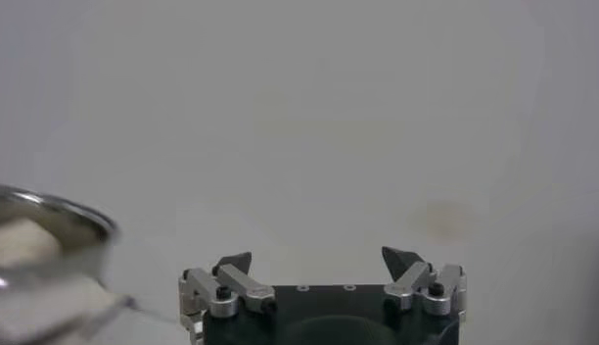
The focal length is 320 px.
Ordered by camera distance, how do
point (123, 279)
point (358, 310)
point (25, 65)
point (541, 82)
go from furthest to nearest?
1. point (25, 65)
2. point (123, 279)
3. point (541, 82)
4. point (358, 310)

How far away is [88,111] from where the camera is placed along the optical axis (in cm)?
66.4

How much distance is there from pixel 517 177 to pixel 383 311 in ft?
1.697

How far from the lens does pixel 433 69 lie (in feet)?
1.851

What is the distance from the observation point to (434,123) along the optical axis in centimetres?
55.9

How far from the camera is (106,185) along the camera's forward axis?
646 mm

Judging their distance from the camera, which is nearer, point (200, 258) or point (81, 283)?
point (81, 283)

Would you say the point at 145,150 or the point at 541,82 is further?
the point at 145,150

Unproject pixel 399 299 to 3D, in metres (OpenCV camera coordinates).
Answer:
(0.047, 0.059, 0.148)

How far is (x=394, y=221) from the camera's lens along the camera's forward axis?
559 mm

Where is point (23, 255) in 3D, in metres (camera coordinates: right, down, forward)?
(-0.317, 0.095, 0.368)

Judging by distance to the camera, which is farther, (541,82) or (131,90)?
(131,90)

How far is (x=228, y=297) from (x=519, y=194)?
0.563 meters

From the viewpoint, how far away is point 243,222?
597 millimetres

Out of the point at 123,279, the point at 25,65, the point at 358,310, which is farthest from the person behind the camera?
the point at 25,65

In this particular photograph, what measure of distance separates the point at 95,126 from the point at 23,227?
31.8cm

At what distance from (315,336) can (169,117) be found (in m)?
0.600

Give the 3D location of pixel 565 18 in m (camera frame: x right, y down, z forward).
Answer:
(0.445, -0.258, 0.536)

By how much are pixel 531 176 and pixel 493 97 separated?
0.489ft

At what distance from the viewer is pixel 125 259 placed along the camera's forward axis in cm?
62.6

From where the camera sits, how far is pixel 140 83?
0.652m

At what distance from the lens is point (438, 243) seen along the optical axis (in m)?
0.548

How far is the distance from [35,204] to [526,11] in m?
0.805
